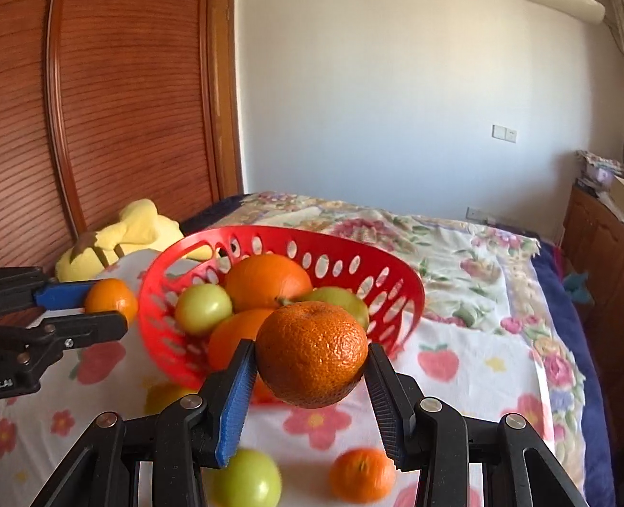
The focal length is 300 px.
From the viewpoint of this photo, the mandarin at column 311, row 352 is 4 inches away.
From the viewpoint of this photo, the spot at column 543, row 164 is 56 inches away.
From the viewpoint of this photo, the spot at column 366, row 54 is 62 inches away.
From the viewpoint of this photo, the spot at column 272, row 184 is 92 inches away.
From the viewpoint of this photo, the spot at column 122, row 92 is 28 inches away.
From the viewpoint of this photo, the spot at column 450, row 192 is 72 inches away.
The range from the camera to the spot at column 496, row 279 is 34 inches.
